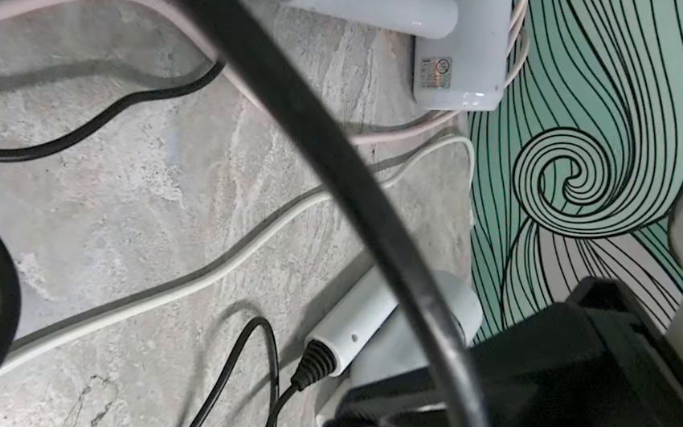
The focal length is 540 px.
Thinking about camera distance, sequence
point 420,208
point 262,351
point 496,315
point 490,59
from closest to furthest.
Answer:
point 262,351, point 490,59, point 420,208, point 496,315

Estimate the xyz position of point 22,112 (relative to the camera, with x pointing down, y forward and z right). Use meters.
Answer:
(-0.039, 0.212, -0.132)

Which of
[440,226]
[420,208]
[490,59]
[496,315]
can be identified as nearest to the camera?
[490,59]

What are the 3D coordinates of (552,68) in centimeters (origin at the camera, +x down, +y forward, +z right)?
(-14.2, 57.8, 21.7)

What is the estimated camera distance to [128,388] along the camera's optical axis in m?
0.269

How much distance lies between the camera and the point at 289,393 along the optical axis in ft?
1.155

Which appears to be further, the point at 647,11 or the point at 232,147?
the point at 647,11

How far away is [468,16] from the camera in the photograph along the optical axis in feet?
1.359

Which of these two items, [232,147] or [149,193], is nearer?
[149,193]

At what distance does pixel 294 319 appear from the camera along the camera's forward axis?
372 millimetres

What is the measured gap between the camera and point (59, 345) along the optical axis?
0.233 metres

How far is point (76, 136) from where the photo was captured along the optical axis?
0.744 feet

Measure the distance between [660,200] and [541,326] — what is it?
18.36 inches

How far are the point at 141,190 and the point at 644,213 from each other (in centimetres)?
51.1

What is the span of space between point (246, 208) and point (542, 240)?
0.428 metres

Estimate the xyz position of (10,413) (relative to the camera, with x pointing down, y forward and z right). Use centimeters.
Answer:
(8.0, 22.3, -14.2)

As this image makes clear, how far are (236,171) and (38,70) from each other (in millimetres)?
123

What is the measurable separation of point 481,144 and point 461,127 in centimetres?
9.7

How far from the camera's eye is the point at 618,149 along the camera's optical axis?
56.9 centimetres

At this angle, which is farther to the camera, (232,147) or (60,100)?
(232,147)

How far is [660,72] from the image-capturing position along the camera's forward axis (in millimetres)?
529

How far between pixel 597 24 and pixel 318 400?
0.426m

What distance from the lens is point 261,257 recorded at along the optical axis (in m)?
0.339
